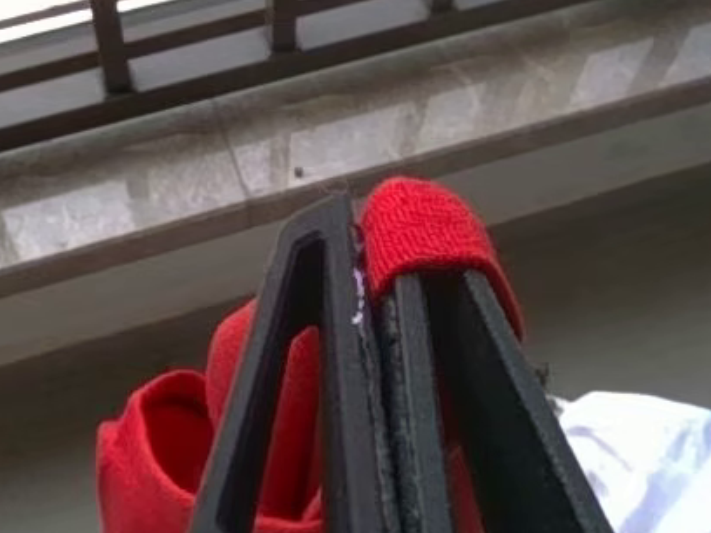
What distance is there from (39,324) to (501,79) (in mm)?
451

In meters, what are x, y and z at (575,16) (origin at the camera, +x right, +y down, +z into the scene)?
(0.185, -0.215, 0.989)

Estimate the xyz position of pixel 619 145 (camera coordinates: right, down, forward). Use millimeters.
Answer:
(242, -114, 1079)

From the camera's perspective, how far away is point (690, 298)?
1217 mm

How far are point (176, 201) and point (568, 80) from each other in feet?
1.135

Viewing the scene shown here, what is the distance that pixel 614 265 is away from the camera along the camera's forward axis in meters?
1.225

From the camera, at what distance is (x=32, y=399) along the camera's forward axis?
3.612 feet

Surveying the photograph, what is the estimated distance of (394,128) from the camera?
93.8 centimetres

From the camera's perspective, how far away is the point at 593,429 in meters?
0.733

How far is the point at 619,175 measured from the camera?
114.5 cm

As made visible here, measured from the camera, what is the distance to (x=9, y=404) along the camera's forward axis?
1098mm

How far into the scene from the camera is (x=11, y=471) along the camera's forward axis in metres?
1.072

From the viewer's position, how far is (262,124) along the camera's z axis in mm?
927

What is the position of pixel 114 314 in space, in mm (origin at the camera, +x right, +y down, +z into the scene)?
(-224, 42, 1018)
